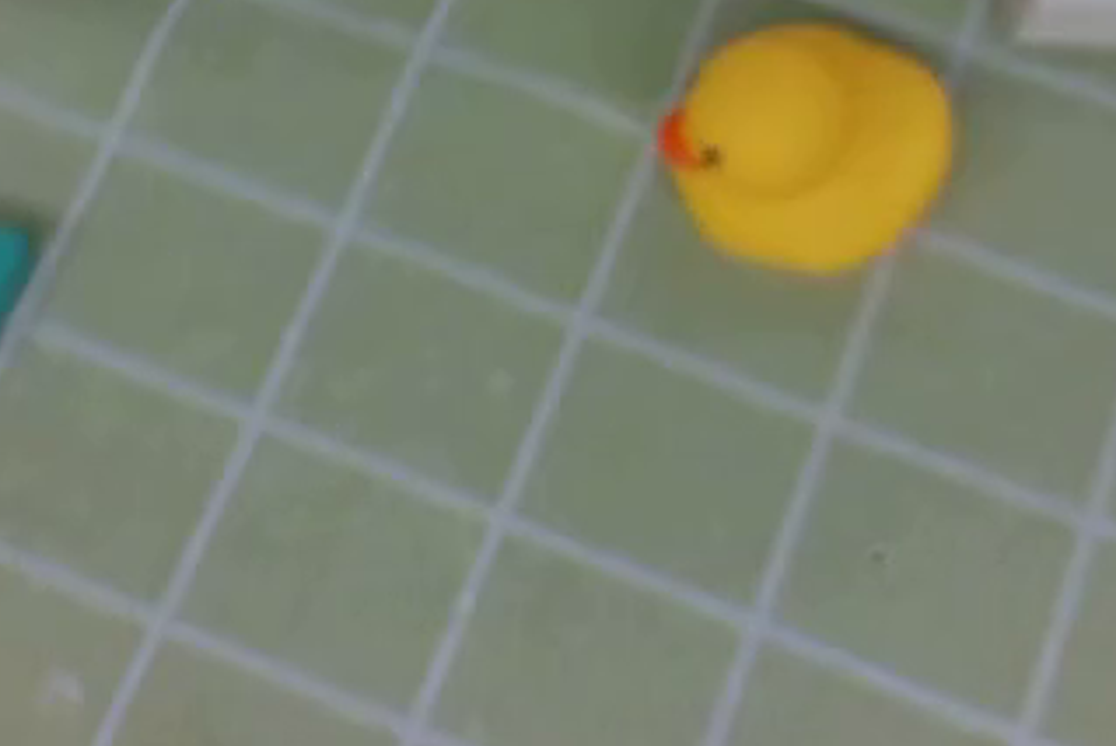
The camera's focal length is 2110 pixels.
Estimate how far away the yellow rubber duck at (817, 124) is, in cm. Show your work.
True size ~ 5.0 cm
Endpoints: (750, 260), (864, 31)
Size in the image = sqrt((864 - 750)**2 + (260 - 31)**2) = 256 px
Depth = focal length * true size / size in the image = 2110 * 5.0 / 256 = 41.2 cm
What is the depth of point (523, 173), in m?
0.42
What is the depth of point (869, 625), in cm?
38.8
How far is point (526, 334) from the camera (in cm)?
40.7
